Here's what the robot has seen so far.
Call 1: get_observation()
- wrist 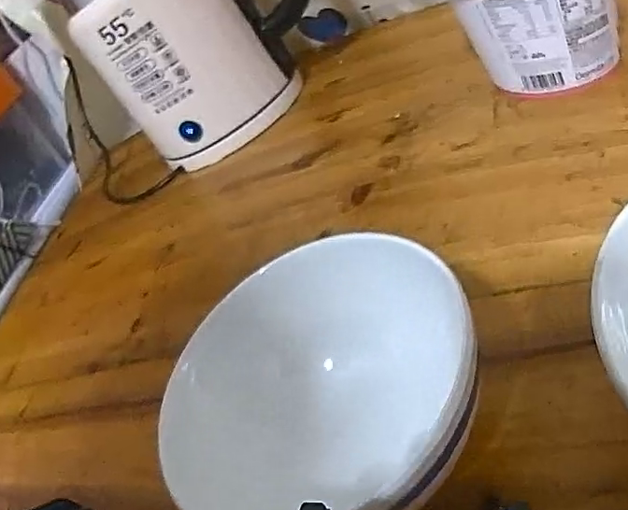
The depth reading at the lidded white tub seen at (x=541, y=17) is 27.5 cm.
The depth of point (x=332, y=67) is 51.2 cm.
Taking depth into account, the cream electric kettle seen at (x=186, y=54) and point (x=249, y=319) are 29.6 cm apart.
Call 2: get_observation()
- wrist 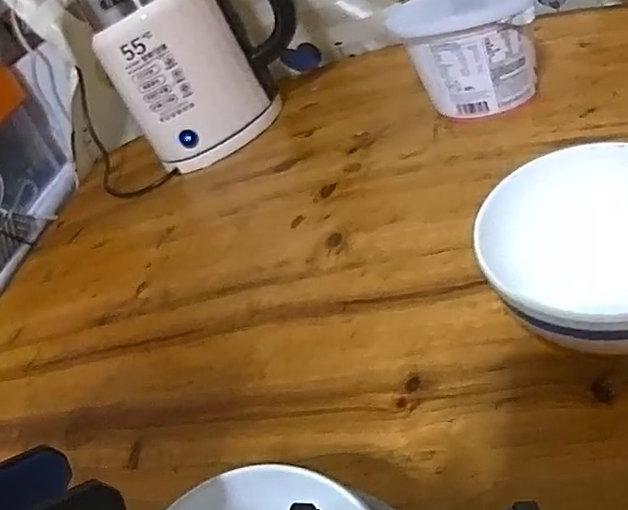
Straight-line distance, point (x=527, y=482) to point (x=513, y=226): 11.1 cm.
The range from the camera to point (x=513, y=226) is 24.3 cm.
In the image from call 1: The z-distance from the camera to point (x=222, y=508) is 15.9 cm.
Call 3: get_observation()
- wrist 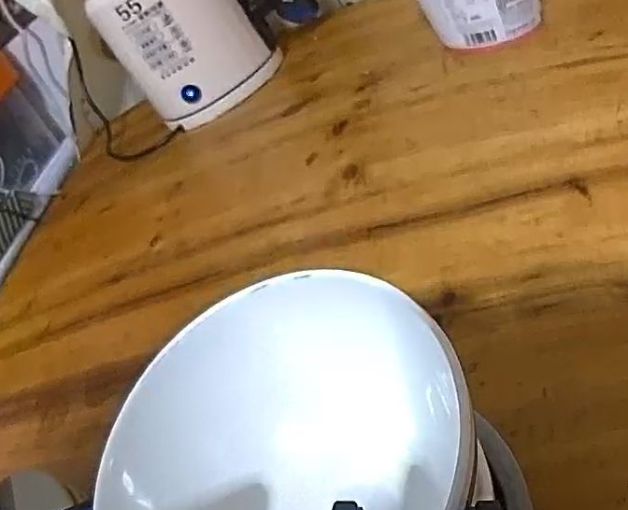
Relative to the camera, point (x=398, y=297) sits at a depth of 14.5 cm.
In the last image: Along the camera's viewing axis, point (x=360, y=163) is 37.7 cm out.
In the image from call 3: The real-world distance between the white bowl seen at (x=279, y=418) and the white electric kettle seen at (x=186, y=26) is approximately 44.4 cm.
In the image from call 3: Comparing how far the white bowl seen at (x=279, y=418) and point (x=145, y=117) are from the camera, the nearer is the white bowl seen at (x=279, y=418).
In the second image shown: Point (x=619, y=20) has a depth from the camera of 49.6 cm.
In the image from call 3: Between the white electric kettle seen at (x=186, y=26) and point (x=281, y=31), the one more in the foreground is the white electric kettle seen at (x=186, y=26).
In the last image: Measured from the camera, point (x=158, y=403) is 17.2 cm away.
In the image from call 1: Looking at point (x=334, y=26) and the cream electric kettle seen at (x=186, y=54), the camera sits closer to the cream electric kettle seen at (x=186, y=54).
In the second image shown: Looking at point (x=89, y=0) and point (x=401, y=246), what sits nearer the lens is point (x=401, y=246).
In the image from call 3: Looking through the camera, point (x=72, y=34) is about 64.4 cm away.
